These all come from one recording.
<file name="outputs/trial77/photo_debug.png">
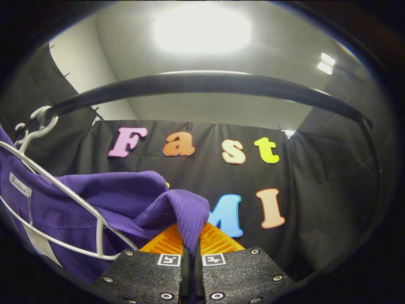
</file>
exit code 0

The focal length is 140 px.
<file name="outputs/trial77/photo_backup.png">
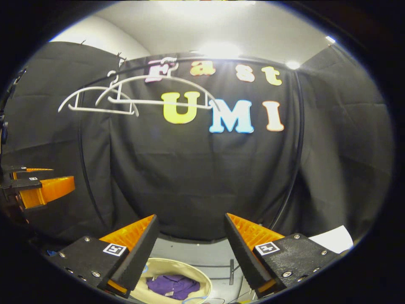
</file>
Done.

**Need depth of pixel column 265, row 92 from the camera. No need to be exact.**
39 in

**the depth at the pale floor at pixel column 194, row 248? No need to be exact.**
40 in

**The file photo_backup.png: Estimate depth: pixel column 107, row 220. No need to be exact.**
30 in

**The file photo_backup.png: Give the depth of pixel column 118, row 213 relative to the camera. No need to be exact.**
36 in

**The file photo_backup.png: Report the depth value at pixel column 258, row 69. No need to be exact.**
39 in

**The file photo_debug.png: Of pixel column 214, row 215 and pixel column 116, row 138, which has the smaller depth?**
pixel column 214, row 215

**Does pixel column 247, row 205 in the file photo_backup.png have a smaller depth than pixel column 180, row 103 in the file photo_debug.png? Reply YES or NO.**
YES

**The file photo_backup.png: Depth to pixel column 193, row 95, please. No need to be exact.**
39 in

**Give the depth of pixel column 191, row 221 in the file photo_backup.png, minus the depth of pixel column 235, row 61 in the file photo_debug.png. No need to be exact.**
-16 in

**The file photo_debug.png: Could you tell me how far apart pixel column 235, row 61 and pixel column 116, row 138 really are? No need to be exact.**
70 in

